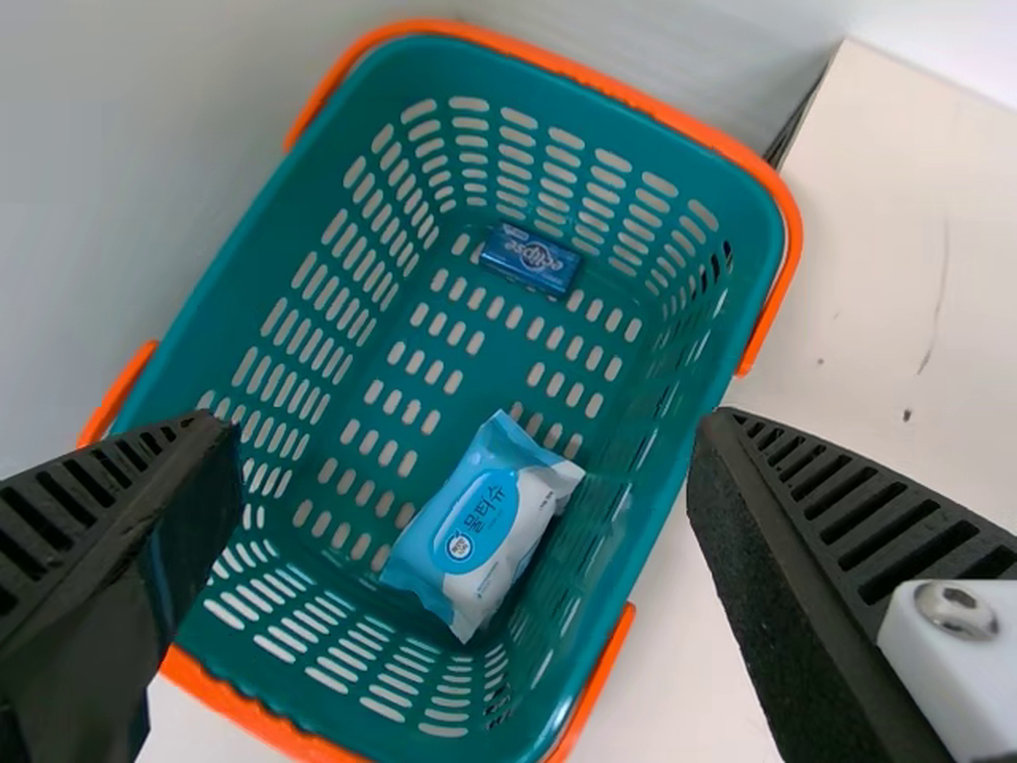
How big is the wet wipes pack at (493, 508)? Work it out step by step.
Real size ≈ 14.1 cm
Edge pixels: (424, 606), (538, 447)
Apparent size = sqrt((538 - 424)^2 + (606 - 447)^2) = 196 px
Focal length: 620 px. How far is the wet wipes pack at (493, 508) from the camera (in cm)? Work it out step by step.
Distance = focal length * real size / apparent size = 620 * 14.1 / 196 = 44.6 cm
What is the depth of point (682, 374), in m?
0.36
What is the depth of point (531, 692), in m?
0.30
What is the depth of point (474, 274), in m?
0.53
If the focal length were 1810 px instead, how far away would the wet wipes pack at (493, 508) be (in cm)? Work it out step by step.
Distance = focal length * real size / apparent size = 1810 * 14.1 / 196 = 130.2 cm
